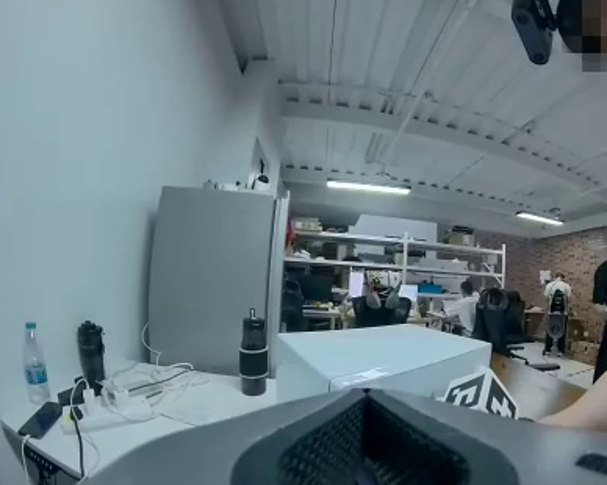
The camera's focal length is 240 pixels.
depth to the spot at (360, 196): 412cm
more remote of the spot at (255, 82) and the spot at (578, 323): the spot at (578, 323)
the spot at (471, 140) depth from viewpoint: 213cm
